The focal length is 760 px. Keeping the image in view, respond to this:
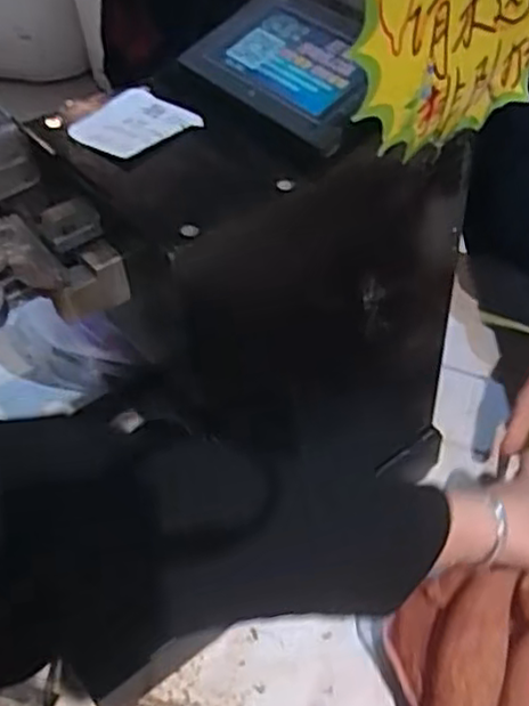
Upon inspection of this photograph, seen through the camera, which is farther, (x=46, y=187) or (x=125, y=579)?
(x=46, y=187)

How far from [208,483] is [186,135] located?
0.667ft

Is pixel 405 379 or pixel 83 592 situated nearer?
pixel 83 592

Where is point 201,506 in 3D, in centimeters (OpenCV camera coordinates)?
(-2.8, 7.1, 35.2)

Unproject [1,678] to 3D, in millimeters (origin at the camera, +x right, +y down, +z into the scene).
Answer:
(-111, 140, 338)

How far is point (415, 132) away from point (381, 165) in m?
0.299

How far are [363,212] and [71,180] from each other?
0.308 m

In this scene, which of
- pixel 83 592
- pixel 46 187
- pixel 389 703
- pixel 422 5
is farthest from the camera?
pixel 389 703

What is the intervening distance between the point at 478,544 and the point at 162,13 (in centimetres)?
121.4

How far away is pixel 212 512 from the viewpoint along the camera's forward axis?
0.355m

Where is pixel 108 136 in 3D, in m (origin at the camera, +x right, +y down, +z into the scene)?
(-0.085, -0.121, 0.442)

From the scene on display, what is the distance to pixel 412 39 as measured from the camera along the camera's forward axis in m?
0.361

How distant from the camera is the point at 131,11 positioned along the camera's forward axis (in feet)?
4.621

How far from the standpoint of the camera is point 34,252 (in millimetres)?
423

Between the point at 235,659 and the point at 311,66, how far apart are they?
1.475ft

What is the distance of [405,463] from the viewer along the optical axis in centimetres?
67.5

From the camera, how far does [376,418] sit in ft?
2.231

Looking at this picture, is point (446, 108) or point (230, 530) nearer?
point (230, 530)

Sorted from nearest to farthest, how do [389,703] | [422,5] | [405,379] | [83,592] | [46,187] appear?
[83,592] < [422,5] < [46,187] < [389,703] < [405,379]

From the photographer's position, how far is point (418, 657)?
0.524 metres

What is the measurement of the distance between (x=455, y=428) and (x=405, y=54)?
44.5 cm

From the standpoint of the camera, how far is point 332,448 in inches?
27.00

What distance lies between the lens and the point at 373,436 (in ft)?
2.236
